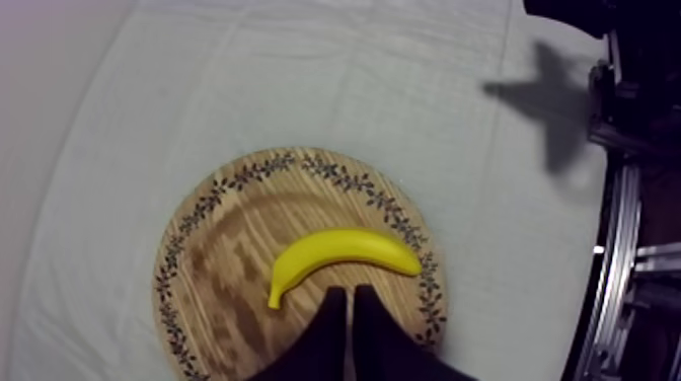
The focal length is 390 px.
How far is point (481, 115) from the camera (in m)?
0.42
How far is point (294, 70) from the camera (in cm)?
46.9
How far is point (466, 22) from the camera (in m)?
0.44
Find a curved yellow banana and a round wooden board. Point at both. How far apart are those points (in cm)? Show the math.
Curved yellow banana: pixel (334, 245), depth ≈ 39.0 cm
Round wooden board: pixel (289, 192), depth ≈ 42.5 cm
Difference across the image ≈ 7.3 cm
Depth difference = 42.5 - 39.0 = 3.5 cm
Total distance = √(difference across the image² + depth difference²) = √(7.3² + 3.5²) = 8.1 cm
